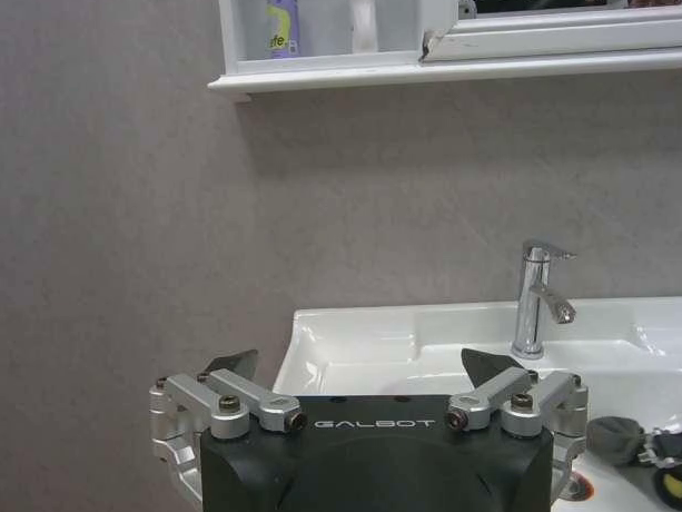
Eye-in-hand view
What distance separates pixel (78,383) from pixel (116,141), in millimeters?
472 mm.
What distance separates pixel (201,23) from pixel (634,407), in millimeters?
889 mm.
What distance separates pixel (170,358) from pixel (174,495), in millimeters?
306 mm.
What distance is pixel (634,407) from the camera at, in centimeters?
65.1 cm.
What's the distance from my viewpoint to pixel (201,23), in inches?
27.0 in.
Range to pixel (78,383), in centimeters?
83.9 cm.
